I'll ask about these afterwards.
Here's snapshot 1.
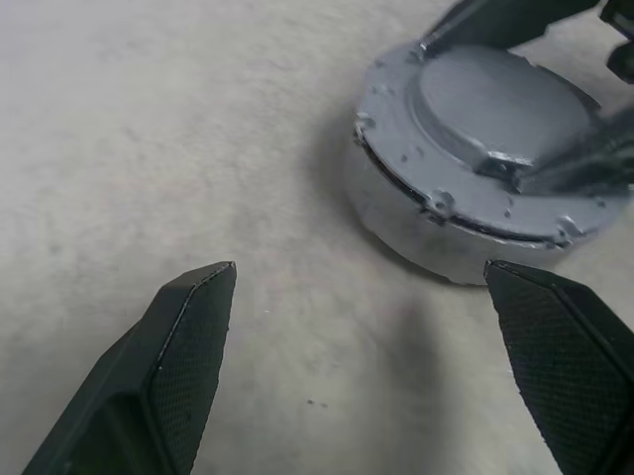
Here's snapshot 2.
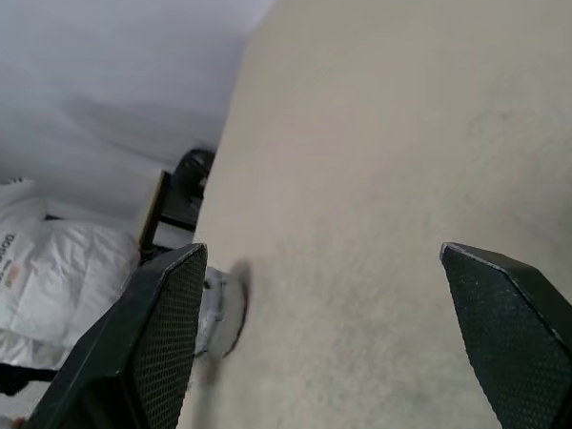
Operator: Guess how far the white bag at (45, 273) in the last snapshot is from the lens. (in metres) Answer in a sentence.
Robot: From the lens, the white bag at (45, 273) in the last snapshot is about 0.901 metres away.
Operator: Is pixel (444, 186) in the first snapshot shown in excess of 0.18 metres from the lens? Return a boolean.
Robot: False
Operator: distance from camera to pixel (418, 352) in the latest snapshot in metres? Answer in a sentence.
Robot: Seen from the camera, pixel (418, 352) in the latest snapshot lies at a depth of 0.171 metres.
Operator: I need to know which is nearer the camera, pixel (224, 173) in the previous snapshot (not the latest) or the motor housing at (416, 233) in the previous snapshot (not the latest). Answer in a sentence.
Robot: Out of pixel (224, 173) in the previous snapshot (not the latest) and the motor housing at (416, 233) in the previous snapshot (not the latest), closest to the camera is the motor housing at (416, 233) in the previous snapshot (not the latest).
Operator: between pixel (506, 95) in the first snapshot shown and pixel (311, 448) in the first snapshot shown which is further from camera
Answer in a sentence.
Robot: As for pixel (506, 95) in the first snapshot shown and pixel (311, 448) in the first snapshot shown, the farther away is pixel (506, 95) in the first snapshot shown.
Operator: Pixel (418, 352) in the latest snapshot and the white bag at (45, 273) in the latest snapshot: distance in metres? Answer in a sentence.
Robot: A straight line from pixel (418, 352) in the latest snapshot to the white bag at (45, 273) in the latest snapshot would be 0.976 metres long.
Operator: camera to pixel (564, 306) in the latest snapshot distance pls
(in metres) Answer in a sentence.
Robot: The picture puts pixel (564, 306) in the latest snapshot at a depth of 0.067 metres.
